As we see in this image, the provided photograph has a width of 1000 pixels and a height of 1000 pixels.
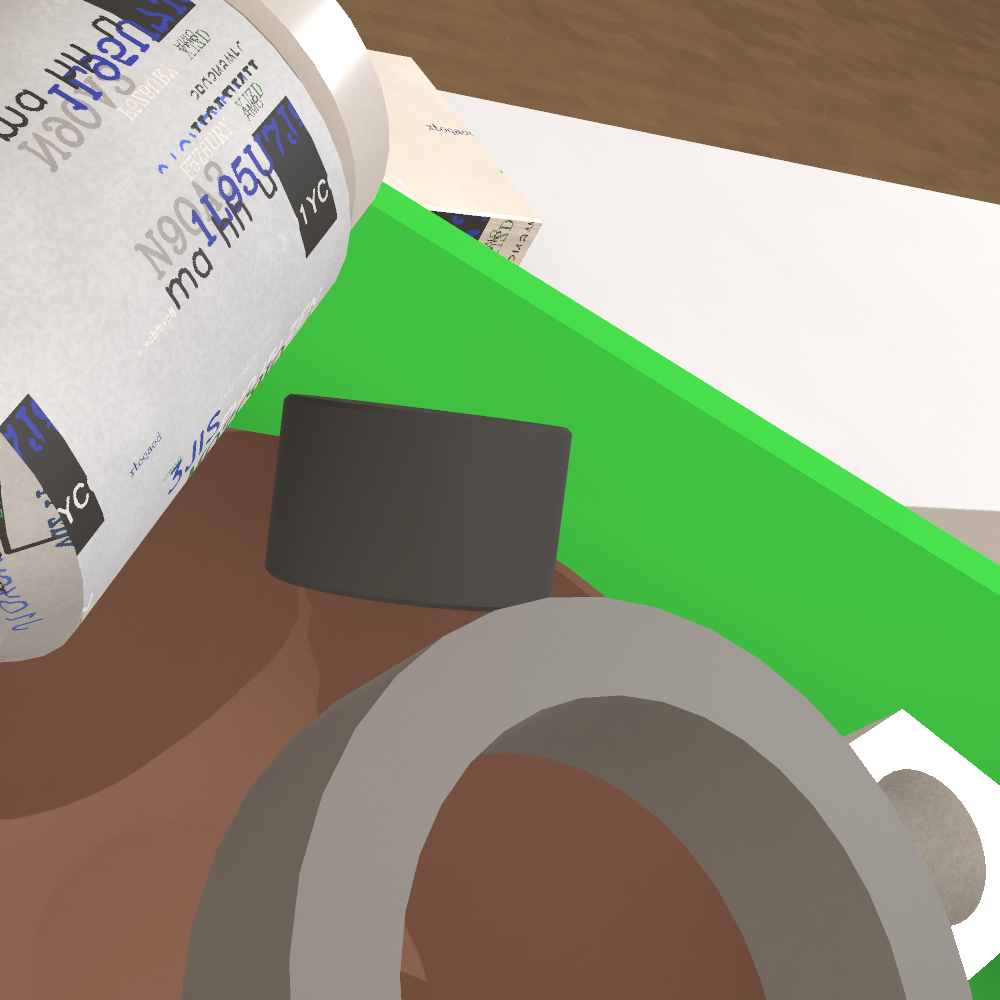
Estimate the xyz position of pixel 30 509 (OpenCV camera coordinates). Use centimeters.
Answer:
(-5.2, 0.1, 19.1)

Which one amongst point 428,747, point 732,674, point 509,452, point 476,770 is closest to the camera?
point 428,747

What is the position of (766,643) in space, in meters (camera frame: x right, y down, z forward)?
(0.055, 0.030, 0.358)

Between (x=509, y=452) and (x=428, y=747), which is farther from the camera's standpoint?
(x=509, y=452)

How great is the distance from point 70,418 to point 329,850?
2.24 inches

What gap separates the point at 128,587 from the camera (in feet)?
0.982

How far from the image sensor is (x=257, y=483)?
308mm

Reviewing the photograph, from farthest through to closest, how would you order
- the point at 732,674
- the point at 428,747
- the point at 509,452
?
the point at 509,452, the point at 732,674, the point at 428,747

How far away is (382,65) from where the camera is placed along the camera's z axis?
52.0 cm

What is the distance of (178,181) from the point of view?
20.9 cm

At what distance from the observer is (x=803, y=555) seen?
0.346 meters

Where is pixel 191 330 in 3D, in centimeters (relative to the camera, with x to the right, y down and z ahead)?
(-3.8, -2.1, 20.9)

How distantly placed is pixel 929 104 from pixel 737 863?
336.8cm

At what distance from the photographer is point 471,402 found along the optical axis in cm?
35.3

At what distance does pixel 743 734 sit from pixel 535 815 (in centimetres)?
10.1

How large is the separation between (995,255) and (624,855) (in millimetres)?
494

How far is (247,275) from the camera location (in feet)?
0.716

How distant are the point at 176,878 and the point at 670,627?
0.356 ft

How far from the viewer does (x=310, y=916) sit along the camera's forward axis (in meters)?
0.172

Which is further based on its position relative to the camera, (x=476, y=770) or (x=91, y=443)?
(x=476, y=770)

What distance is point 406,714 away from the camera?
0.189 metres

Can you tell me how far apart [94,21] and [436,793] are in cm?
10.4
